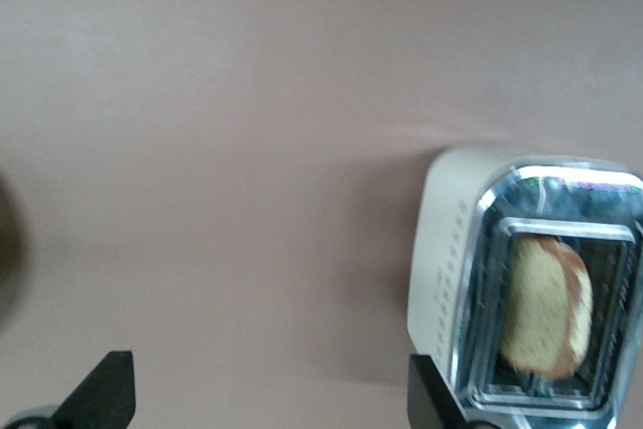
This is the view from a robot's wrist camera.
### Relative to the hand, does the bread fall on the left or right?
Right, as far as I can tell.

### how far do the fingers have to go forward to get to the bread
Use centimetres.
18.6 centimetres along the approach axis.

